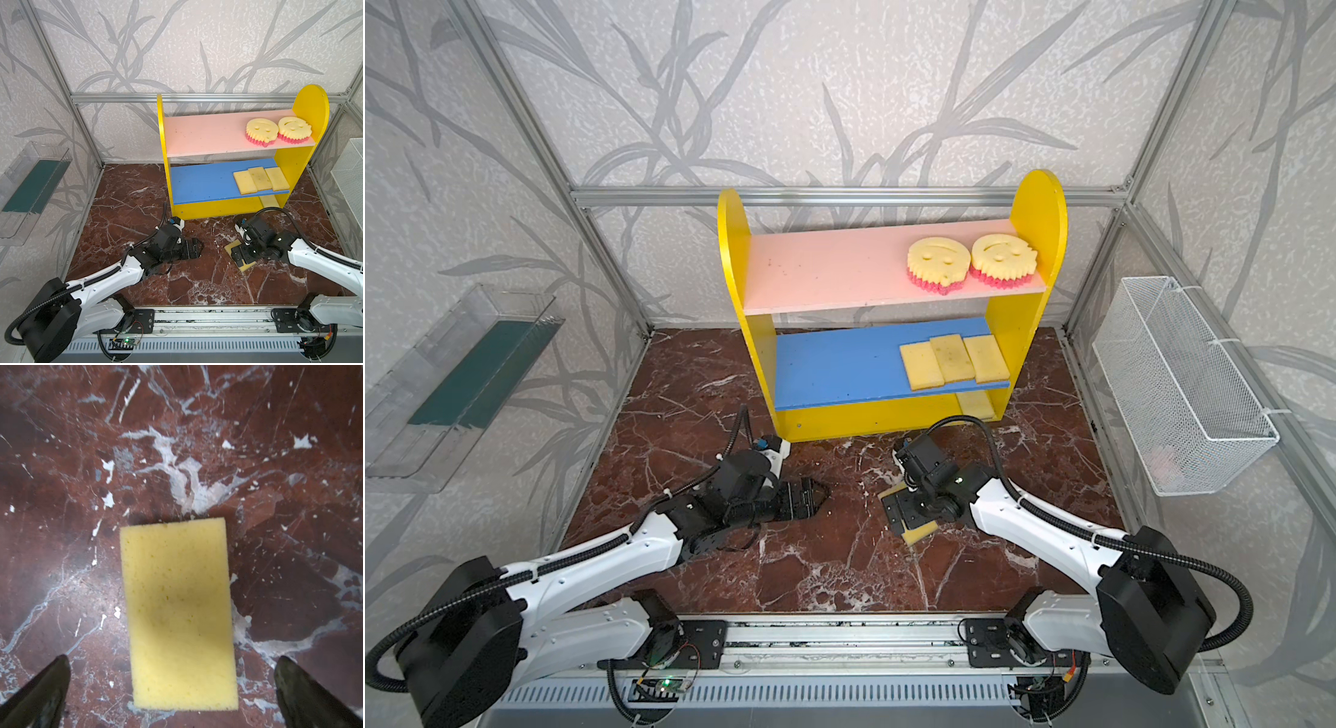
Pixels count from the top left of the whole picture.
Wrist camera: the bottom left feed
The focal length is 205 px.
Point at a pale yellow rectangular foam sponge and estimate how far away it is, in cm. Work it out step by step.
Location: (177, 613)
Edges: (171, 522), (185, 710)
Span in pixels = sqrt((185 - 171)^2 + (710 - 522)^2) = 189 px
True span: about 12.0 cm
Distance from the camera = focal length * true span / span in pixels = 205 * 12.0 / 189 = 13.0 cm
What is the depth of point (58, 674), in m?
0.085
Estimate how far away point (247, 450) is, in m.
0.144
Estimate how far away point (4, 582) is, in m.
0.172
